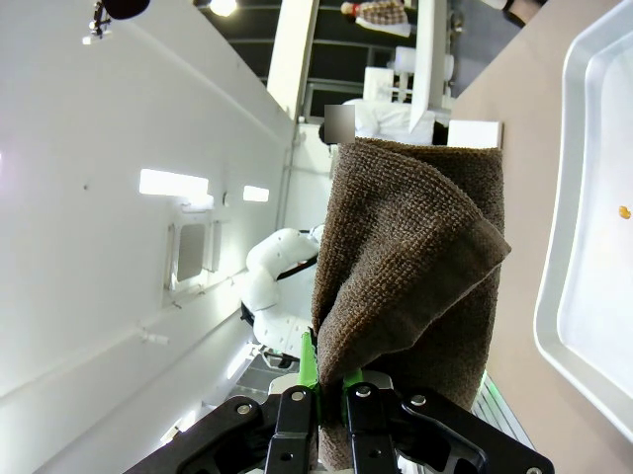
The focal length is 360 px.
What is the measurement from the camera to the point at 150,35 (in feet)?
6.851

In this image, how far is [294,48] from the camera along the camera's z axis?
16.958ft

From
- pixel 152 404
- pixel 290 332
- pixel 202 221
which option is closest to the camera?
pixel 290 332

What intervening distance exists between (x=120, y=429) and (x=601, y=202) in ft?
9.641

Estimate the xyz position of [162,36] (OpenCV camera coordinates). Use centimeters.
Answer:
(-115.3, -156.2, 222.0)

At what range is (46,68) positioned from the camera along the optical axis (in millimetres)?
1327

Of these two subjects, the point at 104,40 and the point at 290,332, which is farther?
the point at 104,40

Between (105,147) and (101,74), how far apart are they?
466 millimetres

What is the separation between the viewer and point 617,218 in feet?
0.838

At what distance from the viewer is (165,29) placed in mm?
2236

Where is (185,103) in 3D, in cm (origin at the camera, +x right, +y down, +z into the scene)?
(-110.1, -118.6, 274.3)

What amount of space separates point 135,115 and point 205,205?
4.365 ft

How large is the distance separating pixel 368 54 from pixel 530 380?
5965mm

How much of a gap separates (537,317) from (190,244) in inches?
123.67

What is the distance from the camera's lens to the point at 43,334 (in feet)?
4.980

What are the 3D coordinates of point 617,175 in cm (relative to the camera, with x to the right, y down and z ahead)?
(29.0, -6.7, 25.6)

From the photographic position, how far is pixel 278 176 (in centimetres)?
544.2

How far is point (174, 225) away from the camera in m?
2.861

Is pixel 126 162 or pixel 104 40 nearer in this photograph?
pixel 104 40

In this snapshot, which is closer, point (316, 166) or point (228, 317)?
point (228, 317)

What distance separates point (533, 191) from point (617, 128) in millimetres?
209

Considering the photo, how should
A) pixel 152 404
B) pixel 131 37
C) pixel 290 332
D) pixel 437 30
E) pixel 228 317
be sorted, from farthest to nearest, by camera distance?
pixel 228 317 > pixel 152 404 > pixel 131 37 > pixel 437 30 > pixel 290 332

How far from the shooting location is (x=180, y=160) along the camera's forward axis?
9.282ft
